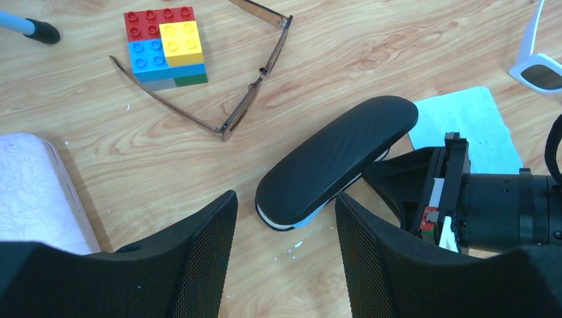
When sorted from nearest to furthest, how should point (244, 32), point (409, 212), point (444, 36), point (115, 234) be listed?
point (409, 212) < point (115, 234) < point (244, 32) < point (444, 36)

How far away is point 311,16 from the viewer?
34.6cm

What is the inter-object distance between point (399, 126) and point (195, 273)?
0.20 m

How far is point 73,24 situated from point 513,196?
1.378ft

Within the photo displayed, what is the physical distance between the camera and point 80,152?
0.887 ft

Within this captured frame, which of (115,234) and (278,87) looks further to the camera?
(278,87)

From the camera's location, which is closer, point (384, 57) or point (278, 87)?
point (278, 87)

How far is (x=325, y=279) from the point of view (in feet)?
0.92

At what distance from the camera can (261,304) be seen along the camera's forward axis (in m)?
0.27

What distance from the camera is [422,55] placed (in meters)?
0.36

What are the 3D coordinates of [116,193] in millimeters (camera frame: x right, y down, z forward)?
(-160, 30, 268)

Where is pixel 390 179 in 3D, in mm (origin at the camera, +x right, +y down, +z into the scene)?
(97, 17, 265)

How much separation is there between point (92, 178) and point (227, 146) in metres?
0.13

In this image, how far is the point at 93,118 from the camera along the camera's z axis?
279 mm

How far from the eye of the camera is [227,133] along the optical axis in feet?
0.92

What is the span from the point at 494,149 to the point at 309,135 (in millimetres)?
231

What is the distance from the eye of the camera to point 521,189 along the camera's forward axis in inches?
7.16

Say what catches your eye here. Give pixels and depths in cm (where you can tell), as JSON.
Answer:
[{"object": "worktop", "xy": [397, 40], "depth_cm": 35.9}, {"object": "cloth", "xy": [464, 122], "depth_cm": 34.7}, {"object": "toy brick block", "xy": [167, 44], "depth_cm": 24.3}, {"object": "glasses case", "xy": [337, 156]}, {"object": "sunglasses", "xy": [242, 107], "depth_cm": 26.8}]
